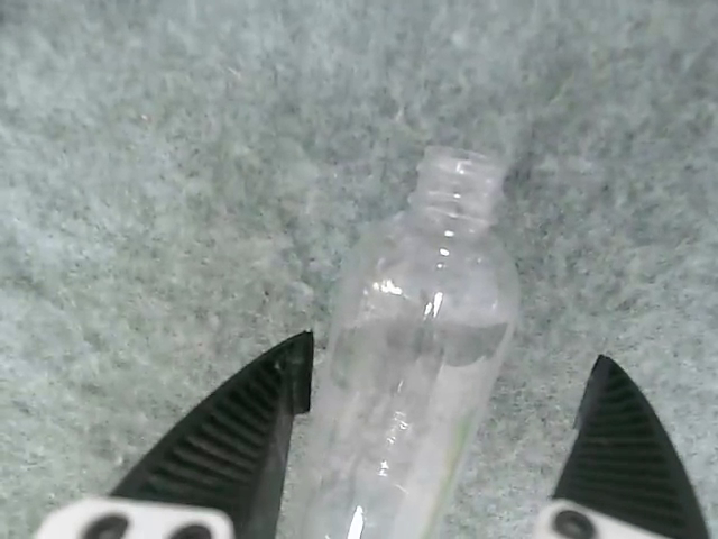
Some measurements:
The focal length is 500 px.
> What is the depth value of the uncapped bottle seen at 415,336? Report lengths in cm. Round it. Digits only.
14
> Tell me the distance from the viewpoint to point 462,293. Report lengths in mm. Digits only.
134
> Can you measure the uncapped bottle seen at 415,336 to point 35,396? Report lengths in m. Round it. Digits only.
0.12
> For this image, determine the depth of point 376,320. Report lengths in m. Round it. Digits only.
0.14
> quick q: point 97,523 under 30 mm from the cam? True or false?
False.
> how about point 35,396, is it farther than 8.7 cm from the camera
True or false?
True.
